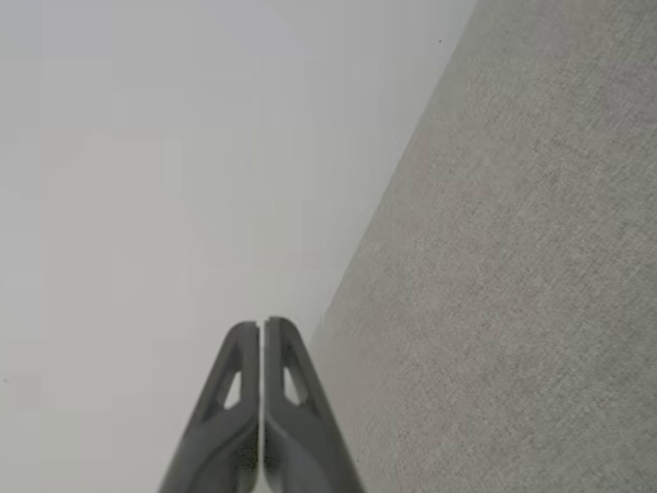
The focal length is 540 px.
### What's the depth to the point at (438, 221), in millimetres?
329

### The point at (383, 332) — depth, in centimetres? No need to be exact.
35

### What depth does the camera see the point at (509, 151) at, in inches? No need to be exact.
11

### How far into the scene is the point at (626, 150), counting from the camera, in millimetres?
216

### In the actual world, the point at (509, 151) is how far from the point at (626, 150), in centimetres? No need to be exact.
7

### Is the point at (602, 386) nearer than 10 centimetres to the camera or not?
no

